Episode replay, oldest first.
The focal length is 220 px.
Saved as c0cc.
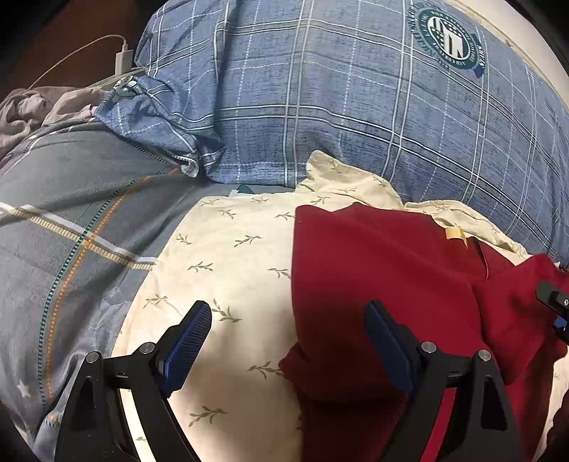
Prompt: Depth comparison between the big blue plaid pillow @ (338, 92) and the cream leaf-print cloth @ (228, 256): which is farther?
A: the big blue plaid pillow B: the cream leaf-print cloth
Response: A

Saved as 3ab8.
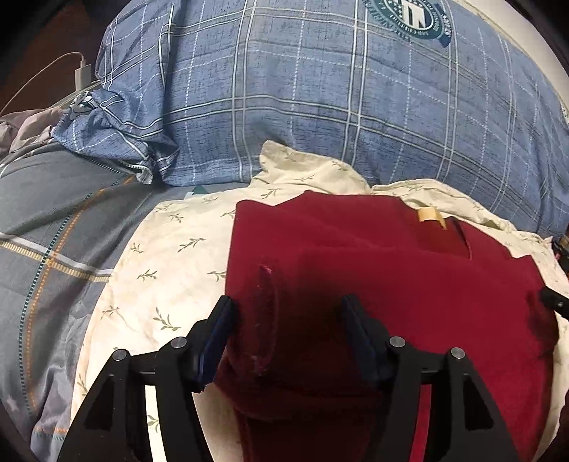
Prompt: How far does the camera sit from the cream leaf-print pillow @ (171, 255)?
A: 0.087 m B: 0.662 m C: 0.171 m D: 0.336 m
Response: C

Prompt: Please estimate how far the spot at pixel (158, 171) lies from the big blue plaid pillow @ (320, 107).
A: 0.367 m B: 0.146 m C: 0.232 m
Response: C

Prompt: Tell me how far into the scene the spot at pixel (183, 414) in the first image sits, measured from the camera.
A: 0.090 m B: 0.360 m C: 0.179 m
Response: A

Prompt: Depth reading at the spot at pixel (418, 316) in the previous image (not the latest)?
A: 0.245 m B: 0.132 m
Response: B

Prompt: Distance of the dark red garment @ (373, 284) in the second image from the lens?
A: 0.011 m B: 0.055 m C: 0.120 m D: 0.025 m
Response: C

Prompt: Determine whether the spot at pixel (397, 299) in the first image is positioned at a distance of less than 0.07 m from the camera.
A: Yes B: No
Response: B

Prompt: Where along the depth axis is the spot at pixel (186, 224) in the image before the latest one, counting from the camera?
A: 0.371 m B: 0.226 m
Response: B

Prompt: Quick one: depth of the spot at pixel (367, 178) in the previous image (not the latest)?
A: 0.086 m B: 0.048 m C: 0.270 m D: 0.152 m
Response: C

